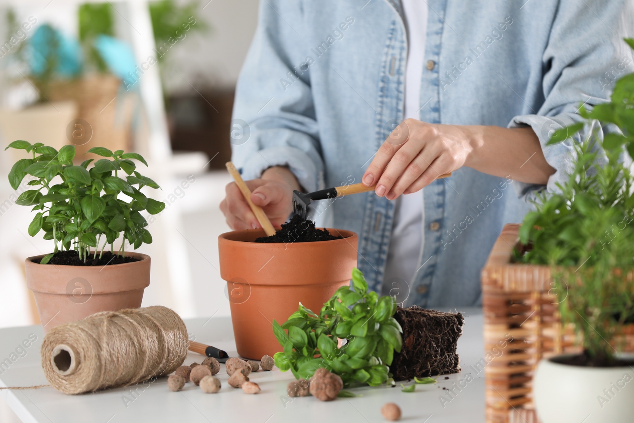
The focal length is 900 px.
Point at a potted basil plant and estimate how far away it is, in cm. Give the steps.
Position in the image: (85, 230)
Opposite edges: (73, 146), (94, 312)
Size in pixels = √((94 - 73)² + (312 - 146)²) = 167 px
Actual size ≈ 18.6 cm
Distance = focal length × actual size / size in pixels = 900 × 18.6 / 167 = 100.2 cm
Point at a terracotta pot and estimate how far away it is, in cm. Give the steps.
Position in the image: (279, 282)
Opposite edges: (231, 309), (358, 237)
Size in pixels = √((358 - 231)² + (309 - 237)²) = 146 px
Actual size ≈ 16.3 cm
Distance = focal length × actual size / size in pixels = 900 × 16.3 / 146 = 100.5 cm
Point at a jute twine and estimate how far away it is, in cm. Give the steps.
Position in the image: (114, 349)
Opposite edges: (42, 364), (186, 333)
Size in pixels = √((186 - 42)² + (364 - 333)²) = 147 px
Actual size ≈ 15.0 cm
Distance = focal length × actual size / size in pixels = 900 × 15.0 / 147 = 91.8 cm
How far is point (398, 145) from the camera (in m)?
1.071
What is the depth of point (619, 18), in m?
1.226
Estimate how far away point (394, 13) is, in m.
1.344
